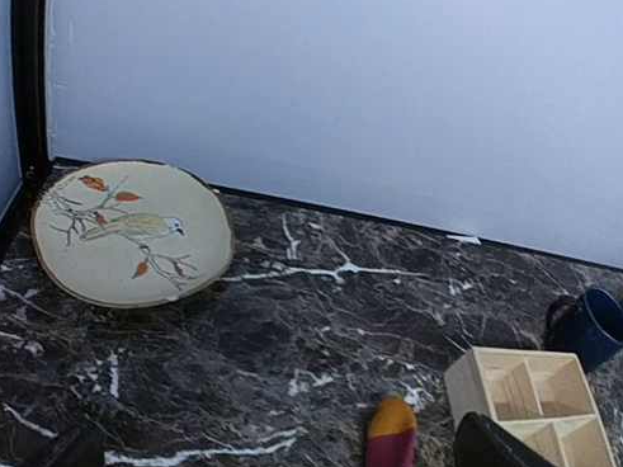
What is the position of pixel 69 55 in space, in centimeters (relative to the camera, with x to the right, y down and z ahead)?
(-25.8, -19.3, 39.2)

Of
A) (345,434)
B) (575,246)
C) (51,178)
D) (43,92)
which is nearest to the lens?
(345,434)

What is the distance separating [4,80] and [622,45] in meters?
0.737

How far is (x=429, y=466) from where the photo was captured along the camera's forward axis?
336 millimetres

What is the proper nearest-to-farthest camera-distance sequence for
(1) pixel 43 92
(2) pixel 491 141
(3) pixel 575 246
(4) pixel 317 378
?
(4) pixel 317 378
(1) pixel 43 92
(2) pixel 491 141
(3) pixel 575 246

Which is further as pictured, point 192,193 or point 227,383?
point 192,193

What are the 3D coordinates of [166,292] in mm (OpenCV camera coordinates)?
(-125, 52, 363)

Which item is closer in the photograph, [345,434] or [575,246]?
[345,434]

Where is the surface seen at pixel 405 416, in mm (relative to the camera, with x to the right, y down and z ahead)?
(80, 151, 335)

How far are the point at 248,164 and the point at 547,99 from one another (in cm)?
39.1

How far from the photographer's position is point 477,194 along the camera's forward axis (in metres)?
0.583

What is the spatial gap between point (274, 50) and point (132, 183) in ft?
0.677

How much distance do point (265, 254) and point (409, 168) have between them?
0.716ft

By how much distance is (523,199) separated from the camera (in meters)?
0.598

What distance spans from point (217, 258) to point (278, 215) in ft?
0.407

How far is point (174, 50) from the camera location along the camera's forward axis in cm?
40.8

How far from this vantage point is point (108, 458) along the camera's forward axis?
10.19 inches

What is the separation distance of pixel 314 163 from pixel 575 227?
0.476 m

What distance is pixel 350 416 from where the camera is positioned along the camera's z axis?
0.351m

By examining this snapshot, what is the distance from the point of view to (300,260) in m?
0.466

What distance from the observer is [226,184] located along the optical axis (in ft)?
1.739

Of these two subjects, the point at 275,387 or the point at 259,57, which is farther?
the point at 259,57

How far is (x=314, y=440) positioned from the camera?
1.069ft
